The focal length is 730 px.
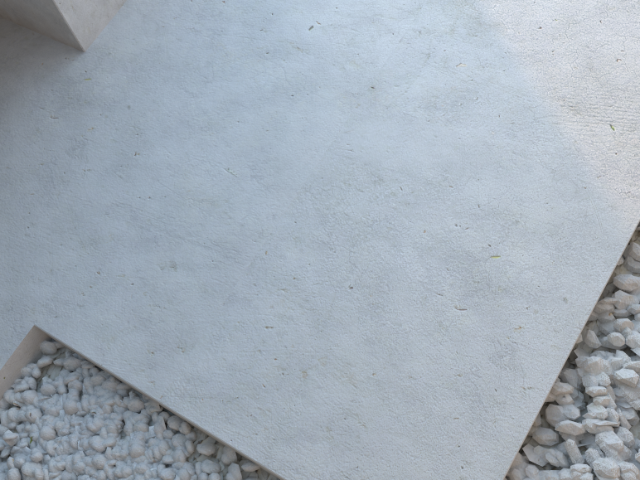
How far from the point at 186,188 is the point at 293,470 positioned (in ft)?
2.71

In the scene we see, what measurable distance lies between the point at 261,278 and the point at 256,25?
0.83 meters

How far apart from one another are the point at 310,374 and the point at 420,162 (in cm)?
62

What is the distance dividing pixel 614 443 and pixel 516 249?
1.60ft

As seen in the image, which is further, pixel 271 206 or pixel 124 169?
pixel 124 169

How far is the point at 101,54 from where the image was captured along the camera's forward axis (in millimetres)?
2276

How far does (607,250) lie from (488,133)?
428 mm

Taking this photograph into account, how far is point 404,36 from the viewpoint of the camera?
2129 mm

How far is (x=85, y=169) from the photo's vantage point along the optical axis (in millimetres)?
2076

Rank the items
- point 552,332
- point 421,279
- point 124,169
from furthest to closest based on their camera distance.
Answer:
point 124,169, point 421,279, point 552,332

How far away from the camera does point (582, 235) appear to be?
1.76 meters

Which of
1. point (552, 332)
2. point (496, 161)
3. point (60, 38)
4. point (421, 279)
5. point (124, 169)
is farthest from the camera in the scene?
point (60, 38)

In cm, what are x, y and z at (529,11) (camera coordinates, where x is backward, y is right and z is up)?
(-211, 57, 62)

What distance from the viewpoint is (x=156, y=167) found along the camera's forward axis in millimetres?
2044

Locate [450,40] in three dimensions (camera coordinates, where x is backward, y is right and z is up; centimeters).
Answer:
(-210, 36, 54)

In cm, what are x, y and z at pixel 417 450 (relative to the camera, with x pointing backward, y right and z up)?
(-157, 21, -46)

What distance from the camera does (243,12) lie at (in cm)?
227

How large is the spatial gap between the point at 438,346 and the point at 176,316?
0.65 m

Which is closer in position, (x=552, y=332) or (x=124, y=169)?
(x=552, y=332)

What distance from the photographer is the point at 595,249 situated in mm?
1742

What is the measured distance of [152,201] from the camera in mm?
1989

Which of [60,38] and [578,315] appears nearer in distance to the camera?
[578,315]

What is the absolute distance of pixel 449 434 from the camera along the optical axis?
1.58m
